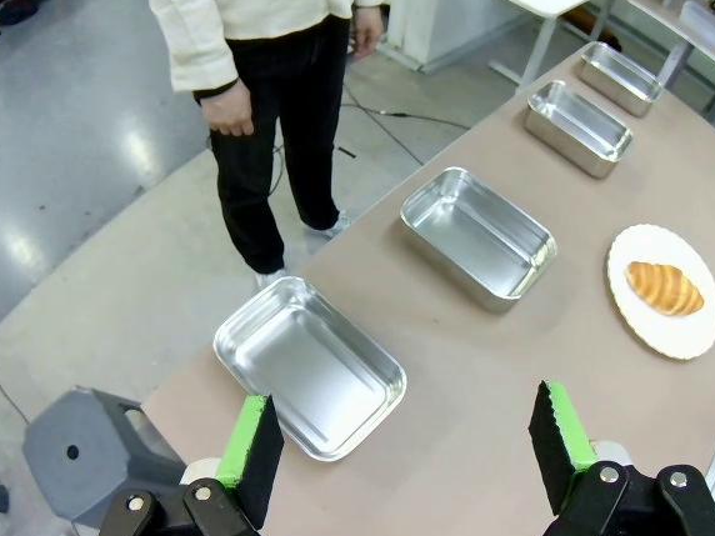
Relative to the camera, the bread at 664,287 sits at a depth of 530 millimetres.
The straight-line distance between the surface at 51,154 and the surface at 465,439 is 2303 millimetres.
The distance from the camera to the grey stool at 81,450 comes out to 822 millimetres.
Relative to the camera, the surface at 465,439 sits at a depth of 465 millimetres.
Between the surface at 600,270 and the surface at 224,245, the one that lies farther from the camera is the surface at 224,245.
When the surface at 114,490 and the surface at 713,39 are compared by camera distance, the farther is the surface at 713,39.
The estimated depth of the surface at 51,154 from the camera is 1868 millimetres.
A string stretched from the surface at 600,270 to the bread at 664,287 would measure 99 millimetres.
